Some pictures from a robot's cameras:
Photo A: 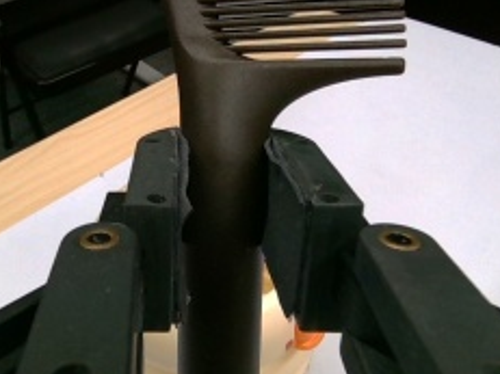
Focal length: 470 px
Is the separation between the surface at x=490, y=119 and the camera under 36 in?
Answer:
yes
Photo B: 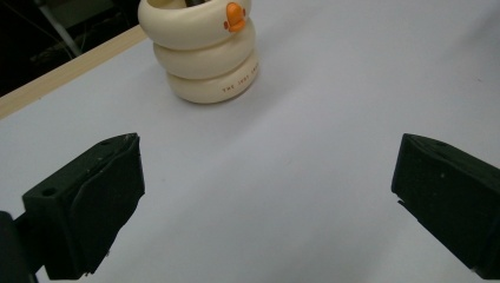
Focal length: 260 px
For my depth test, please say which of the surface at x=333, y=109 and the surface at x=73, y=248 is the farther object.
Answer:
the surface at x=333, y=109
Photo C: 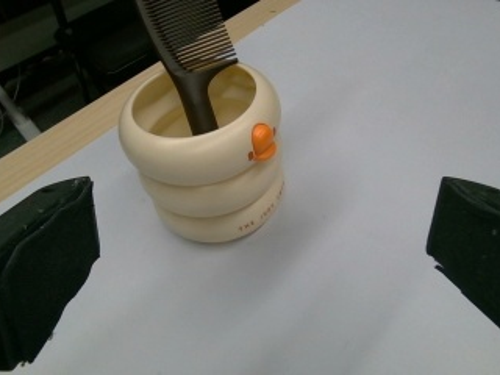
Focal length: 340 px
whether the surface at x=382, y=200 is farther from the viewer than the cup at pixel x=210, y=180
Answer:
yes
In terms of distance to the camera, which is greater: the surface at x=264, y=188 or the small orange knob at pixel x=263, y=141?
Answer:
the surface at x=264, y=188
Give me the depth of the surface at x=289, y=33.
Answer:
17.3 in
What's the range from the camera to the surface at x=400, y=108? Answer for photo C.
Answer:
12.7 in
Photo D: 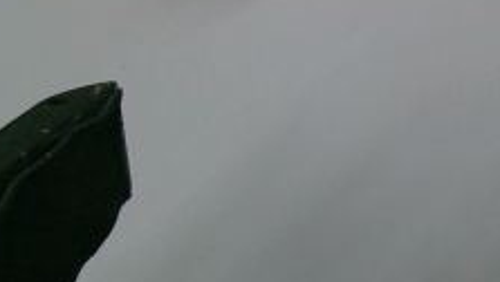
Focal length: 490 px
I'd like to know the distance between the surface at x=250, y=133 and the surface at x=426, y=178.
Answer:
2.8 in
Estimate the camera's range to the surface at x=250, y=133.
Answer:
7.7 in
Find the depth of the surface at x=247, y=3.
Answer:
9.4 in
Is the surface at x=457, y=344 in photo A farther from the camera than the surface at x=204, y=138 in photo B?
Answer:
no
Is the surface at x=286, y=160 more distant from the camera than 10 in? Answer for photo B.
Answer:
no
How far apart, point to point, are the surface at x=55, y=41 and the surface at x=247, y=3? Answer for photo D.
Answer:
3.9 in
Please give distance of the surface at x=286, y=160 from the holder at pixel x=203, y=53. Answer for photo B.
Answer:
4.6 in
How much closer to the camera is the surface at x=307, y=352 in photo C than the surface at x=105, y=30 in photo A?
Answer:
31.2 in
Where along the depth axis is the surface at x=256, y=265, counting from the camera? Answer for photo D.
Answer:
6.6 in
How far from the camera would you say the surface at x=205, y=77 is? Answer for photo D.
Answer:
8.6 in
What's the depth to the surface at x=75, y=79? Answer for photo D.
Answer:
9.4 in
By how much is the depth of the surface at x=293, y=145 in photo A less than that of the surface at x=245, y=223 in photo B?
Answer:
3.2 in
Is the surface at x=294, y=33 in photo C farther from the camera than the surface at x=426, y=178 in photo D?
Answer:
yes
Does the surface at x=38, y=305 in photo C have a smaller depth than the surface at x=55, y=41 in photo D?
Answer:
yes
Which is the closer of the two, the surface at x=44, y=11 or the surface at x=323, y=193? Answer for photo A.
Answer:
the surface at x=323, y=193
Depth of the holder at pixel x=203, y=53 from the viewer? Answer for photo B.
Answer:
8.7 in
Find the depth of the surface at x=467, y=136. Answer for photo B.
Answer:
8.1 in
